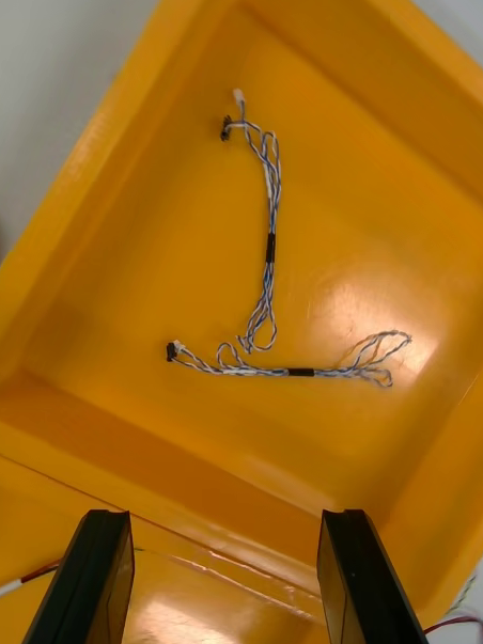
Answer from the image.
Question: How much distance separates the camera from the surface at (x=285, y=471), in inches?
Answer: ~12.4 in.

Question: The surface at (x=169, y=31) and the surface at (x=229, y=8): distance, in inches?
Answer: ~3.4 in.

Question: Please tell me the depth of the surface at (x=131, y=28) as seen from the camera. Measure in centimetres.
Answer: ~24.8 cm.

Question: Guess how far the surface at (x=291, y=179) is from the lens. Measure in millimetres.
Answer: ~281 mm.

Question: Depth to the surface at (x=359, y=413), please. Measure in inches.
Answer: ~12.7 in.

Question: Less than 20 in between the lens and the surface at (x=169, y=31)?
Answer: Yes.

